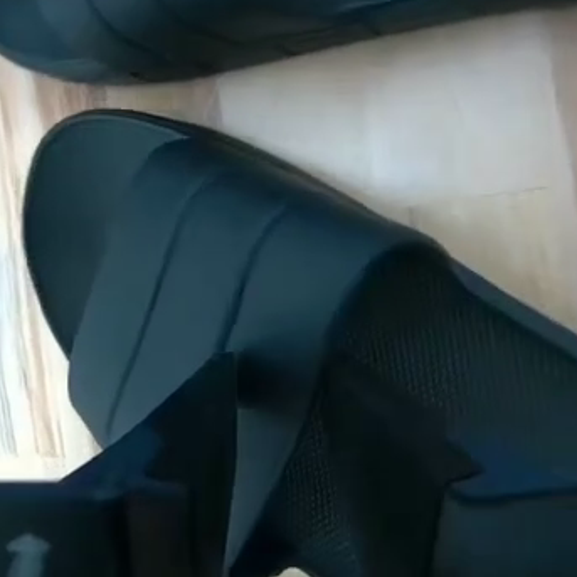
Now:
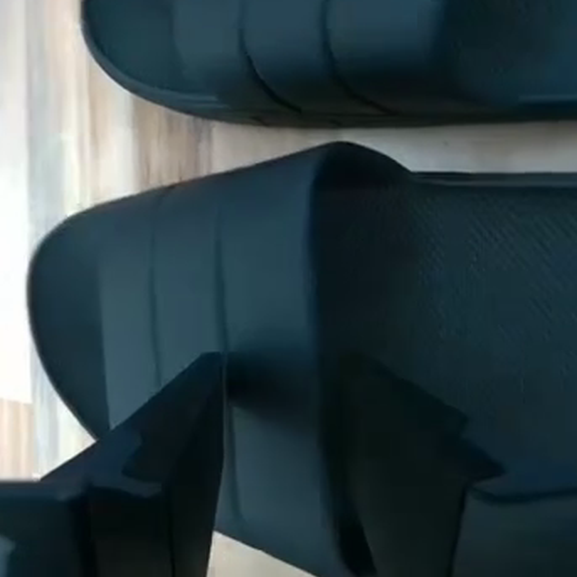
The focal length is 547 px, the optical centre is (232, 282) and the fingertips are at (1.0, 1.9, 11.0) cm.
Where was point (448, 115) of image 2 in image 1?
[287, 36]
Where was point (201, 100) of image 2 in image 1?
[82, 63]
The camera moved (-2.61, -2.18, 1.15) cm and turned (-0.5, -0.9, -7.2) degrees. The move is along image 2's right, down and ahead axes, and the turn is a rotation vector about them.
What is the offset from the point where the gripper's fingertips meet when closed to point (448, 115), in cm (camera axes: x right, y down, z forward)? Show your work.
In image 1: (287, 36)
Lens distortion: small
With the camera's turn undone = (287, 36) rotated by (0.5, 0.9, 7.2) degrees = (327, 39)
Disparity in x = 327 - 448 = -121 px
Pixels from centre = 327 - 232 = 95 px
Depth = (focal length · move right - pixels from centre · move ahead) / disparity = (547 · (-2.61) - 95 · 1.15) / (-121) = (-1427.67 - 109.25) / (-121) = -1536.92 / (-121) = 12.7 cm
Right of the camera = (x - centre x) · depth / focal length = (448 - 232) · 12.7 / 547 = 5.0 cm
Down from the camera = (y - centre y) · depth / focal length = (115 - 282) · 12.7 / 547 = -3.9 cm
From the fingertips = (right, down, depth) - fingertips = (5.0, -3.9, 12.7) - (1.0, 1.9, 11.0) = (4.0, -5.8, 1.7) cm
Would closing now pinch that exact spot? no
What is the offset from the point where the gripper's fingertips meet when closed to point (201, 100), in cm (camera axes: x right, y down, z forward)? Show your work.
In image 1: (82, 63)
Lens distortion: small
With the camera's turn undone = (82, 63) rotated by (0.5, 0.9, 7.2) degrees = (120, 42)
Disparity in x = 120 - 201 = -81 px
Pixels from centre = 120 - 232 = -112 px
Depth = (focal length · move right - pixels from centre · move ahead) / disparity = (547 · (-2.61) - (-112) · 1.15) / (-81) = (-1427.67 - (-128.8)) / (-81) = -1298.87 / (-81) = 16.0 cm
Right of the camera = (x - centre x) · depth / focal length = (201 - 232) · 16.0 / 547 = -0.9 cm
Down from the camera = (y - centre y) · depth / focal length = (100 - 282) · 16.0 / 547 = -5.3 cm
From the fingertips = (right, down, depth) - fingertips = (-0.9, -5.3, 16.0) - (1.0, 1.9, 11.0) = (-1.9, -7.2, 5.0) cm
Would closing now pinch that exact spot? no
